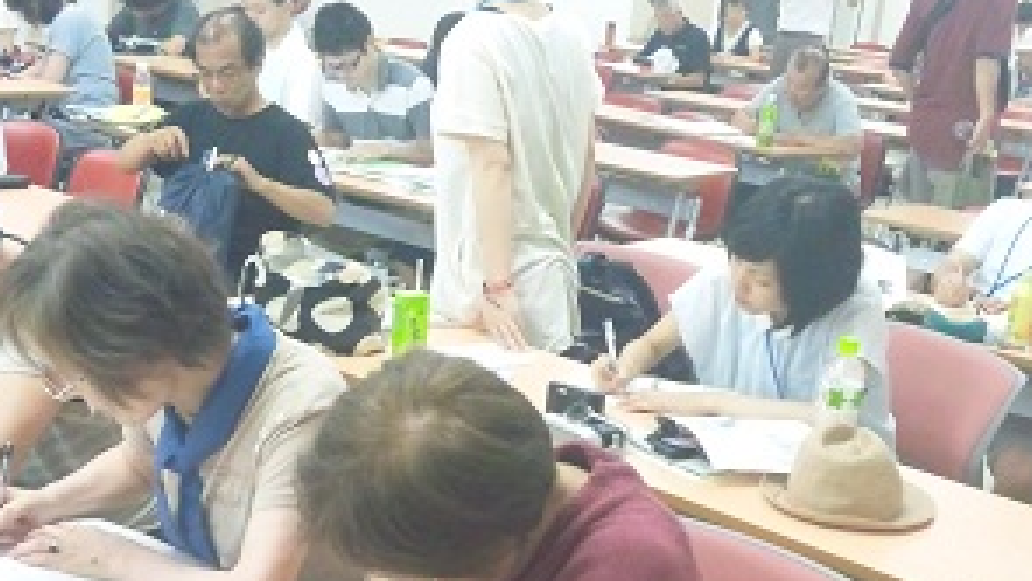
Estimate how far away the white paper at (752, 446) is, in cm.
250.2
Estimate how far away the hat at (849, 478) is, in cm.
221.3
